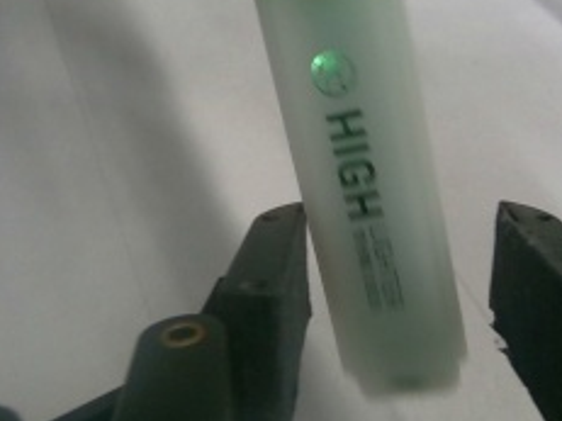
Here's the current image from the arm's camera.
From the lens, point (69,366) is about fifteen centimetres away.
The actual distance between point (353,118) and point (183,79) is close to thirteen centimetres.
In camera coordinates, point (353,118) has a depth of ten centimetres.
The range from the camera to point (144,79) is twenty-one centimetres.
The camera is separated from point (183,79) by twenty-one centimetres.
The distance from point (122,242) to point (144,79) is seven centimetres.
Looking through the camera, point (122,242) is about seventeen centimetres away.
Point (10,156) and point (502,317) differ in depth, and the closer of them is point (502,317).
